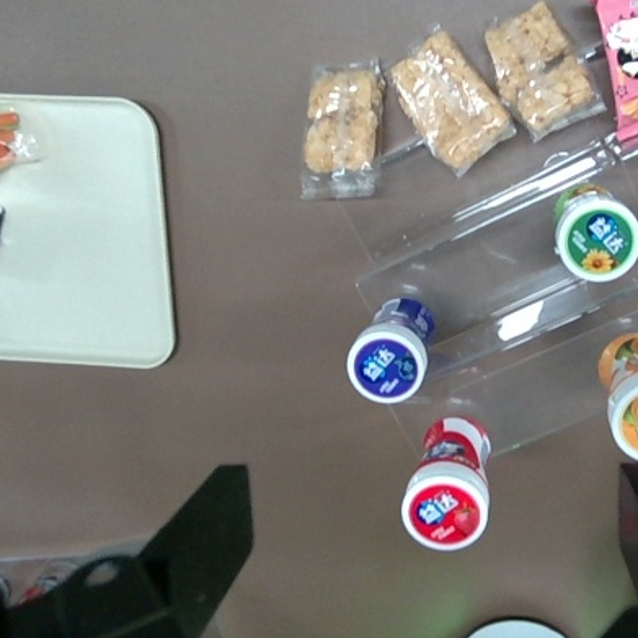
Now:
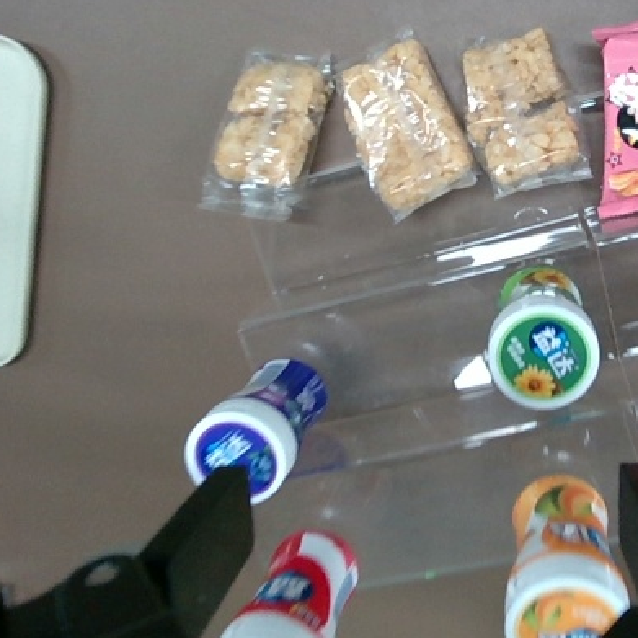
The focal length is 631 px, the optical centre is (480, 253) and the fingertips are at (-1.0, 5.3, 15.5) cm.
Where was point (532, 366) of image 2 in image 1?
[593, 249]
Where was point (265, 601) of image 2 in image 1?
[433, 457]
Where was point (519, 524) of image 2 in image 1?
[605, 373]
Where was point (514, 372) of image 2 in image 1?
[581, 257]
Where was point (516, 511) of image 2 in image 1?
[600, 366]
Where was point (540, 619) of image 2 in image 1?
[636, 416]
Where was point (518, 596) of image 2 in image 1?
[617, 404]
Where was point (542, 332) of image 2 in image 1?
[595, 222]
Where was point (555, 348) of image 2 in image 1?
[607, 232]
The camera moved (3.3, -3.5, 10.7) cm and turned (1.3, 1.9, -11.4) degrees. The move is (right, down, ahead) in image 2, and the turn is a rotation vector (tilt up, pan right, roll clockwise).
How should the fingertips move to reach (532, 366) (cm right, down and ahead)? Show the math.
In image 1: (593, 249)
Lens distortion: small
Corrected for the turn = (593, 249) rotated by (-1.3, -1.9, 11.4) degrees = (569, 283)
Shift in y = 283 - 366 = -83 px
Pixels from centre = 283 - 253 = 30 px
Depth = (focal length * move down - pixels from centre * move ahead) / shift = (631 * (-3.5) - 30 * 10.7) / (-83) = (-2208.5 - 321) / (-83) = -2529.5 / (-83) = 30.5 cm
Right of the camera = (x - centre x) * depth / focal length = (532 - 480) * 30.5 / 631 = 2.5 cm
Down from the camera = (y - centre y) * depth / focal length = (366 - 253) * 30.5 / 631 = 5.5 cm
Offset = (right, down, depth) - fingertips = (2.5, 5.5, 30.5) - (-1.0, 5.3, 15.5) = (3.5, 0.2, 15.0) cm
Between the fingers? no
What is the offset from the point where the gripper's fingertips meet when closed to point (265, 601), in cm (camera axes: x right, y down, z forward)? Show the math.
In image 1: (433, 457)
Lens distortion: small
Corrected for the turn = (433, 457) rotated by (-1.3, -1.9, 11.4) degrees = (370, 458)
Shift in y = 458 - 601 = -143 px
Pixels from centre = 458 - 253 = 205 px
Depth = (focal length * move down - pixels from centre * move ahead) / shift = (631 * (-3.5) - 205 * 10.7) / (-143) = (-2208.5 - 2193.5) / (-143) = -4402 / (-143) = 30.8 cm
Right of the camera: about -10.6 cm
Down from the camera: about 17.2 cm
Offset = (right, down, depth) - fingertips = (-10.6, 17.2, 30.8) - (-1.0, 5.3, 15.5) = (-9.6, 11.9, 15.3) cm
Between the fingers? no
